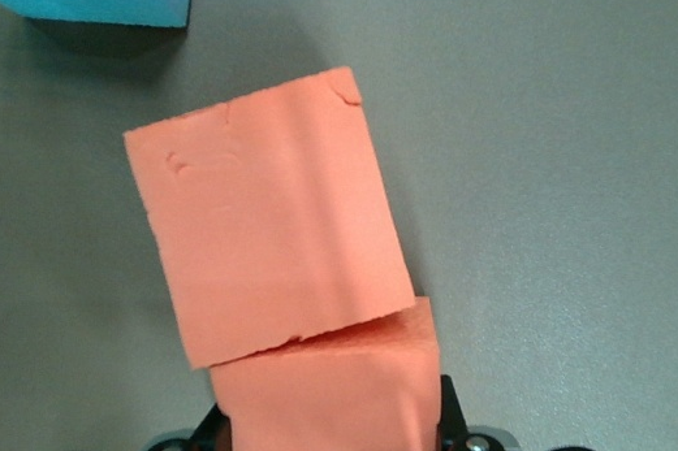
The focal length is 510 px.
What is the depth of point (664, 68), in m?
0.179
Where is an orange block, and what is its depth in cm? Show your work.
Position in the image: (333, 412)
Opposite edges: (233, 431), (439, 407)
Span in the image = sqrt((439 - 233)^2 + (431 - 407)^2) = 207 px
Physical span: about 5.1 cm
Distance from the camera = focal length * physical span / span in the image = 510 * 5.1 / 207 = 12.6 cm
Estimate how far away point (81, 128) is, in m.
0.180
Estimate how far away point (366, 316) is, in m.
0.123
